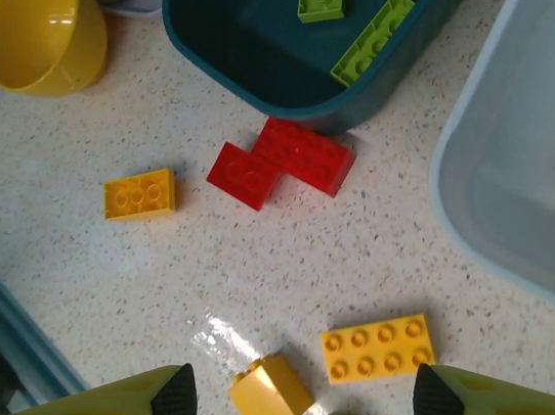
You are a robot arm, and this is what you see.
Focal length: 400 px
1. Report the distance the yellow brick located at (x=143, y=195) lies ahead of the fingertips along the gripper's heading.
22.0 cm
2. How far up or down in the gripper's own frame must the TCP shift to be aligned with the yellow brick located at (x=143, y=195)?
down 3.6 cm
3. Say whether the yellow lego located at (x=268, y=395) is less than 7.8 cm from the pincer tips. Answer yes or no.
no
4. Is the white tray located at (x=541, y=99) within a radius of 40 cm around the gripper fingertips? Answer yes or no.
yes
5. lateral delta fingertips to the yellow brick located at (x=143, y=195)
left 12.1 cm
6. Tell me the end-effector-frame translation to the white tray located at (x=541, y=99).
right 13.7 cm, up 4.2 cm, forward 17.1 cm
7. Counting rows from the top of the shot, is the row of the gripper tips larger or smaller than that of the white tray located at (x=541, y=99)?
larger
